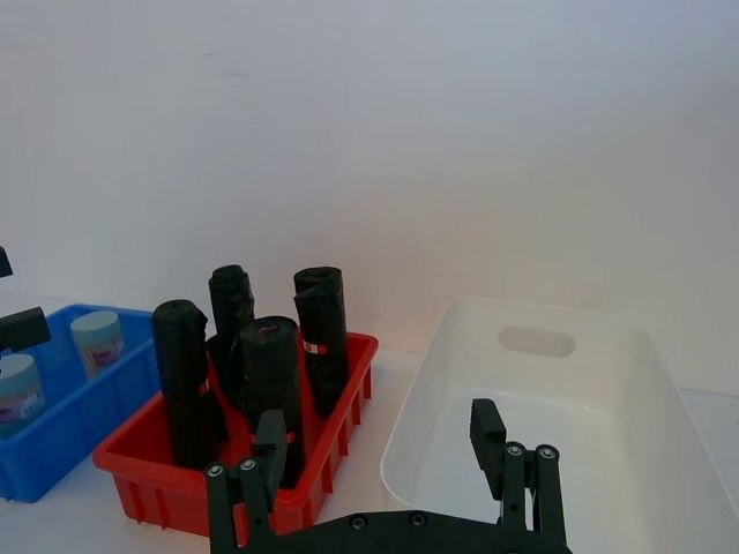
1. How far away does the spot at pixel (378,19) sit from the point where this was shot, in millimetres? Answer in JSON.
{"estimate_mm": 473}
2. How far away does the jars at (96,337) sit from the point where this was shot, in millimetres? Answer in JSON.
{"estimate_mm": 511}
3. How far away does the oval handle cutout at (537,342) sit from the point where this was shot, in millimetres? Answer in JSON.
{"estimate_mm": 489}
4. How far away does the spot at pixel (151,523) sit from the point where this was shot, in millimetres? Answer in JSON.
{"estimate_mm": 369}
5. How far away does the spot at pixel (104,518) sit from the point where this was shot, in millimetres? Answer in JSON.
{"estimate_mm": 374}
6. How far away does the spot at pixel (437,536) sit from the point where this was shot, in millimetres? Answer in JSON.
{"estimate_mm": 109}
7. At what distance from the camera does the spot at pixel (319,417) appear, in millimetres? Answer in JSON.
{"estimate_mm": 483}
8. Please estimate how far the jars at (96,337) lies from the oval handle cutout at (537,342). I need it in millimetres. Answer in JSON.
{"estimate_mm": 491}
